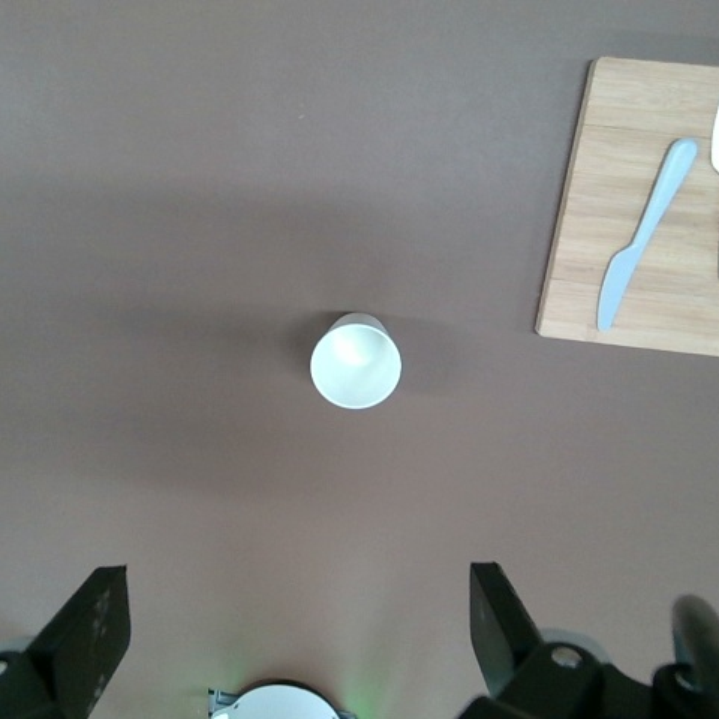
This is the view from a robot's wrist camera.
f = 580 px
Operator: if the hand moves 0.6 m straight ahead, does it still fall short of the cup
(Y/N)
Robot: N
Operator: What planar nudge makes the fingers point straight at the cup? Roughly is fine.
Robot: Move 0.03 m to the right and 0.02 m up.
